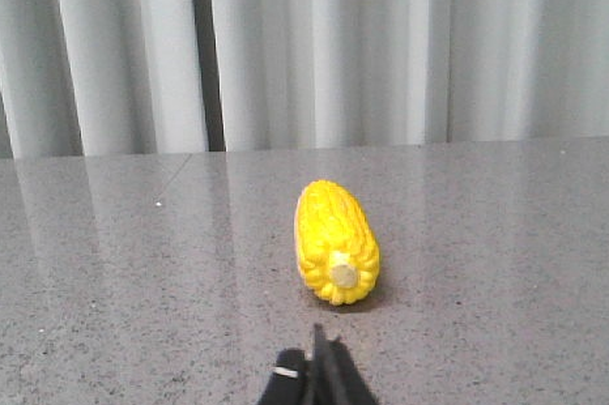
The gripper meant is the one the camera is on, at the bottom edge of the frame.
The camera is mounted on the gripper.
**Question:** need to line the fingers up with the corn @ (339, 255), which way, left or right?
**Answer:** Right

**Question:** Is the corn @ (339, 255) still farther away than 30 cm along the line the tool tip is pointing? Yes or no?
**Answer:** No

